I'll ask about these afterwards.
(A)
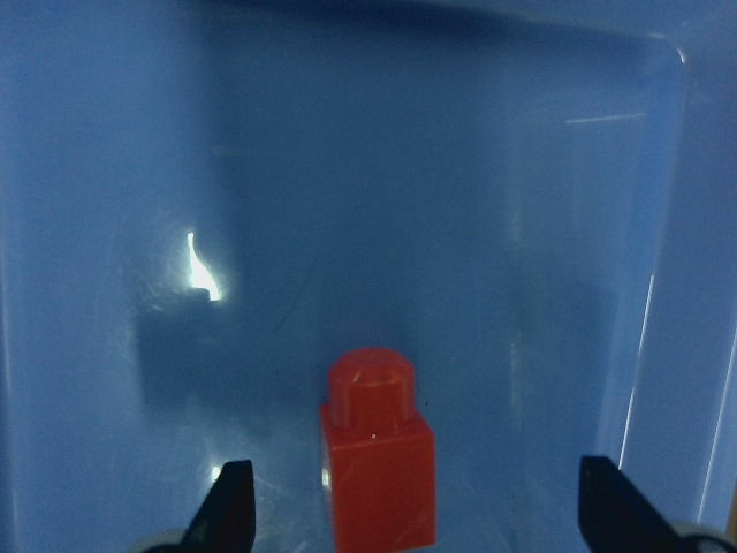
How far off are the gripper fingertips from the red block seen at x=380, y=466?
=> Around 0.5 inches to the red block seen at x=380, y=466.
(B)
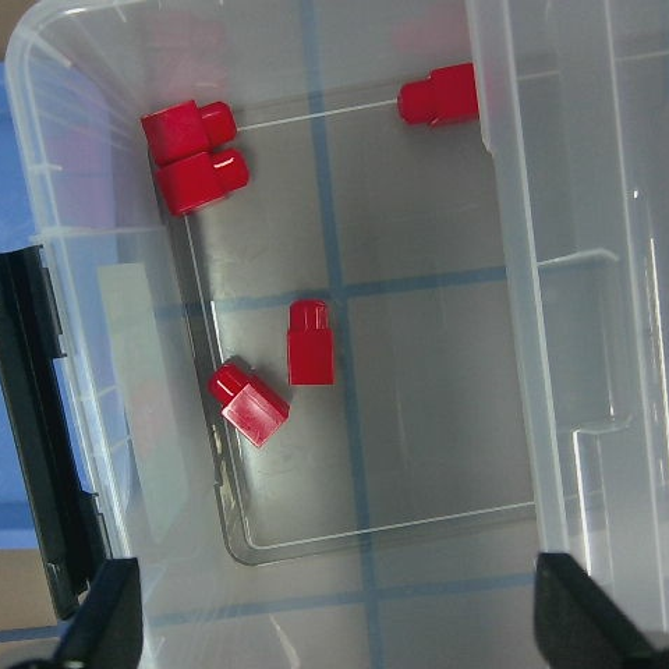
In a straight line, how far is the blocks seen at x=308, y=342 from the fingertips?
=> Looks like 11.0 inches.
